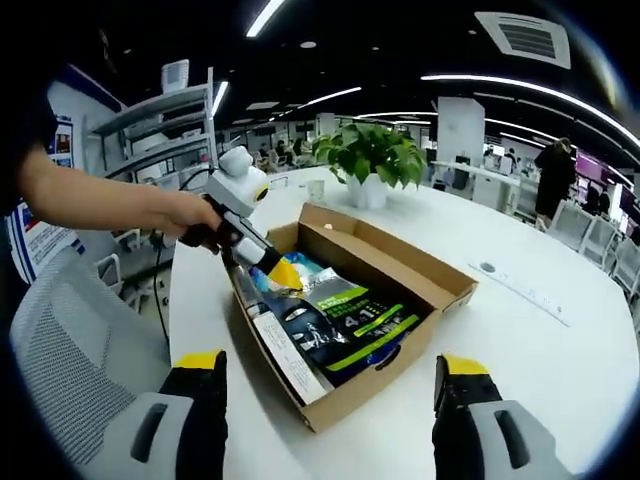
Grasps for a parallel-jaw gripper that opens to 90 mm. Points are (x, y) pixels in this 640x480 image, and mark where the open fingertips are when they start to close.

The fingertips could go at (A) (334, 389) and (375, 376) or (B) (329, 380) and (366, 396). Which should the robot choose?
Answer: B

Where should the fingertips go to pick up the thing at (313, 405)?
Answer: [[336, 378], [358, 399]]

